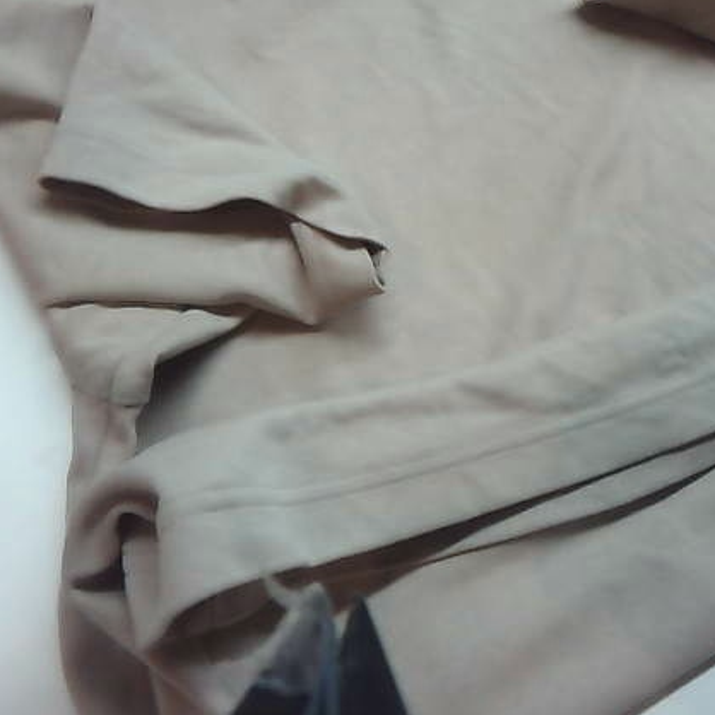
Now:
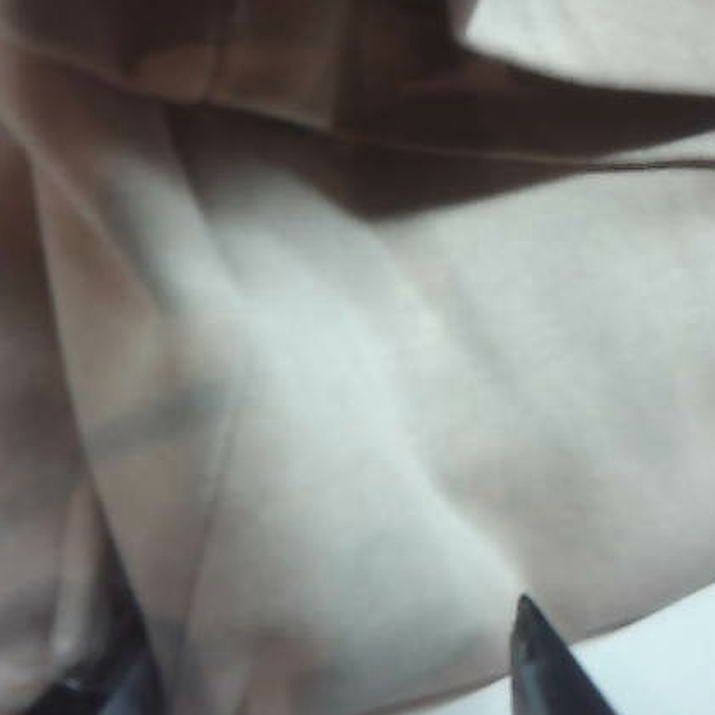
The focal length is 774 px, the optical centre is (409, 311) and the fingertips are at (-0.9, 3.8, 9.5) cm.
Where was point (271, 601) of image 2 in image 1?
out of view
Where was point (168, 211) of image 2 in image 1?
[203, 678]
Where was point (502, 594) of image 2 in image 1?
out of view
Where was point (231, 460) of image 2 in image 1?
out of view
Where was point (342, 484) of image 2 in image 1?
out of view
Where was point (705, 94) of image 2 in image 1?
[457, 521]
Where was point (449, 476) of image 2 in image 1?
out of view
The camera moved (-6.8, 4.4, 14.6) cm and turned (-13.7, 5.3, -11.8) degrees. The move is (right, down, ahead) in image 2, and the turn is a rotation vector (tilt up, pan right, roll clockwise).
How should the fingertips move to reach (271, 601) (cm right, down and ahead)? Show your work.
In image 1: out of view, so can't triangulate
Depth by eye ≈ 9.6 cm
Right of the camera = (x − centre x) × depth / focal length = (271 − 409) × 9.6 / 774 = -1.7 cm
Down from the camera = (y − centre y) × depth / focal length = (601 − 311) × 9.6 / 774 = 3.6 cm
From the fingertips = (right, down, depth) − fingertips = (-1.7, 3.6, 9.6) − (-0.9, 3.8, 9.5) = (-0.8, -0.2, 0.1) cm
Between the fingers? yes
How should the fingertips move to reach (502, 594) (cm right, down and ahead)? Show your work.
In image 1: out of view, so can't triangulate
Depth by eye ≈ 11.8 cm
Right of the camera = (x − centre x) × depth / focal length = (502 − 409) × 11.8 / 774 = 1.4 cm
Down from the camera = (y − centre y) × depth / focal length = (594 − 311) × 11.8 / 774 = 4.3 cm
From the fingertips = (right, down, depth) − fingertips = (1.4, 4.3, 11.8) − (-0.9, 3.8, 9.5) = (2.3, 0.5, 2.3) cm
Between the fingers? no
